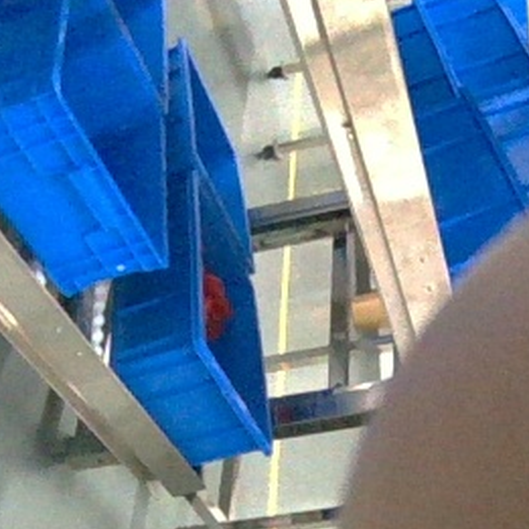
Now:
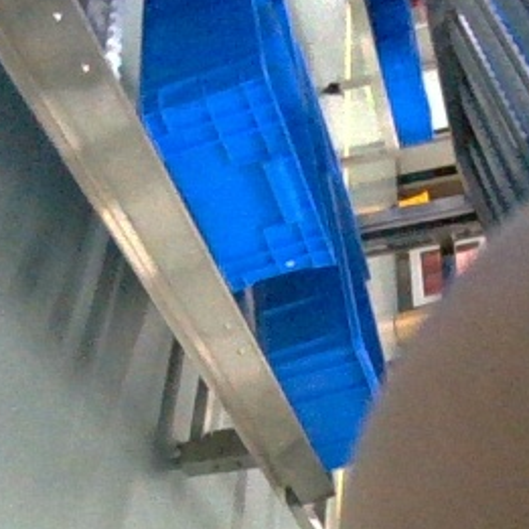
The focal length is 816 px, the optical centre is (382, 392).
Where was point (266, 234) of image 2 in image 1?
[87, 240]
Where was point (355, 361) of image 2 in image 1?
[199, 360]
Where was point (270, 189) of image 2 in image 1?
[87, 198]
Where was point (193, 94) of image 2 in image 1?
out of view
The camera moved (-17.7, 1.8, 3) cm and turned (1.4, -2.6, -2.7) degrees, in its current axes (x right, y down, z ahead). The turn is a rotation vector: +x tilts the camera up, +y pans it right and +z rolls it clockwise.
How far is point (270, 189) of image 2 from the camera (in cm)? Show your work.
Same point in image 1: (87, 198)
Lens distortion: small
With the camera's turn undone = (87, 198) rotated by (-1.4, 2.6, 2.7) degrees = (138, 209)
Parallax in x = 138 − 270 = -132 px
Pixels from centre = 138 − 382 = -244 px
Depth = (focal length × move right − pixels from centre × move ahead) ÷ parallax = (816 × (-17.7) − (-244) × 3) ÷ (-132) = (-14443.2 − (-732)) ÷ (-132) = -13711.2 ÷ (-132) = 103.9 cm
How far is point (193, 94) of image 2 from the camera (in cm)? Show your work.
Same point in image 1: out of view, so can't triangulate
Depth ≈ 96.2 cm
